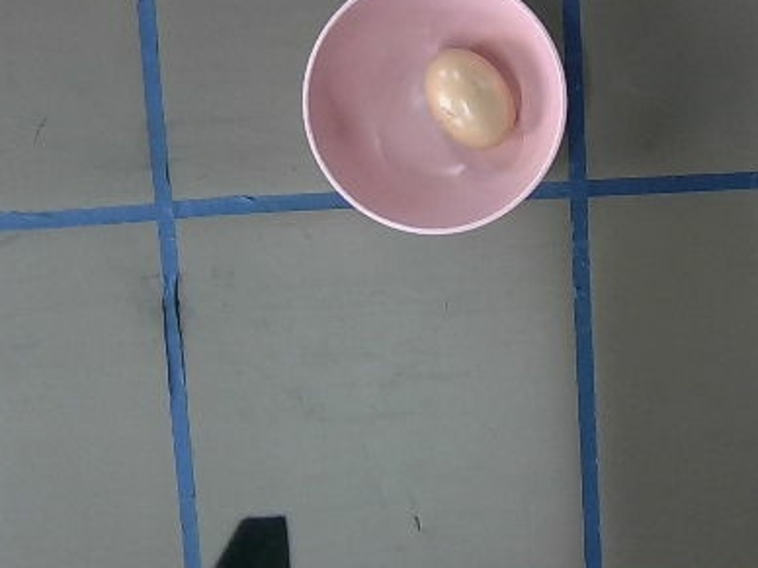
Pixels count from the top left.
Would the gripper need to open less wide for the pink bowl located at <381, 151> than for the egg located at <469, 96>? No.
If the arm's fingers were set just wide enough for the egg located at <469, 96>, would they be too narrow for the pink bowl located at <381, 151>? Yes.
